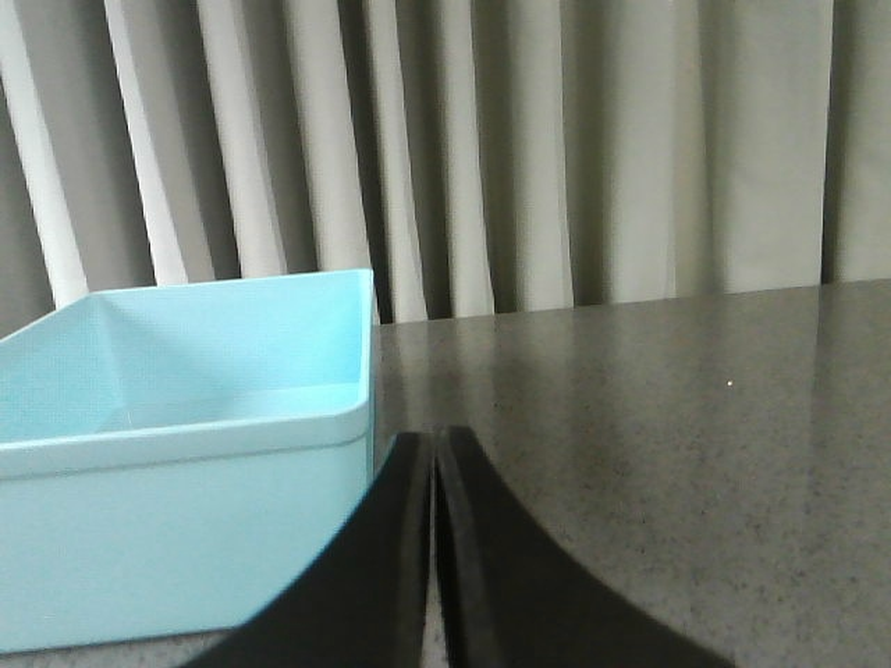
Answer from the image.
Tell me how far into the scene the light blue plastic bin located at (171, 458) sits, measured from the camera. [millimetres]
282

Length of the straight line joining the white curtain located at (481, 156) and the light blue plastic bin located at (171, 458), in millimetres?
539

